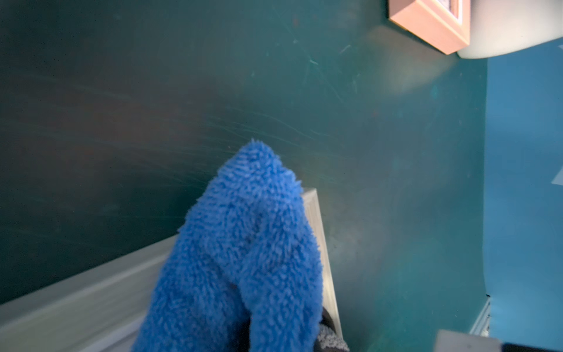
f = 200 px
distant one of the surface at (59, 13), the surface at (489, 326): The surface at (489, 326).
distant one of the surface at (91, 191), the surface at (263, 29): The surface at (263, 29).
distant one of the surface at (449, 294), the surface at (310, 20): The surface at (449, 294).
